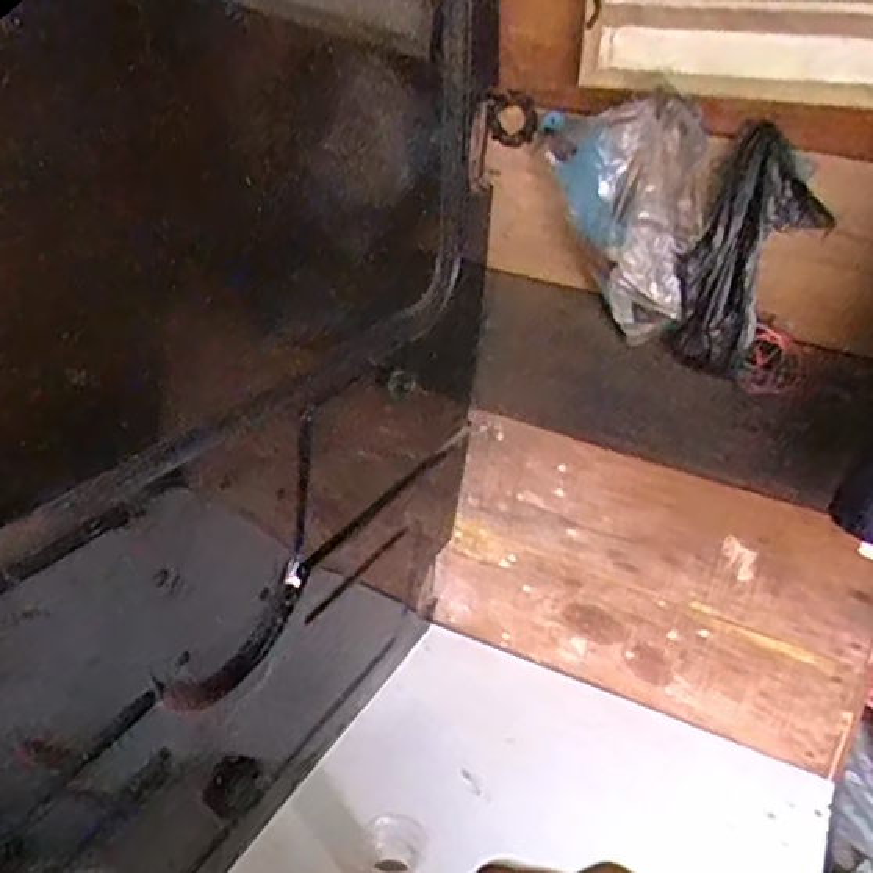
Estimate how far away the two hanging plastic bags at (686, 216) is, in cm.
97.7
